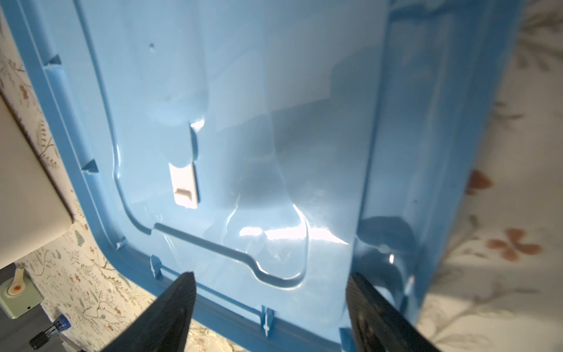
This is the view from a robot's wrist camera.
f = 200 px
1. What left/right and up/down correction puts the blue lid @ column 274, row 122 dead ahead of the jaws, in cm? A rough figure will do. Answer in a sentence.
Correction is 0 cm to the right and 7 cm up.
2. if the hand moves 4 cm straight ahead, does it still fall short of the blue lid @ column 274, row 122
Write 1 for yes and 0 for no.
0
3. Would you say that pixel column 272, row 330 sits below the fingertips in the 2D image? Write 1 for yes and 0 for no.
1.
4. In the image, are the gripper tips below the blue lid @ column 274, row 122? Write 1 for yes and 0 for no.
1.
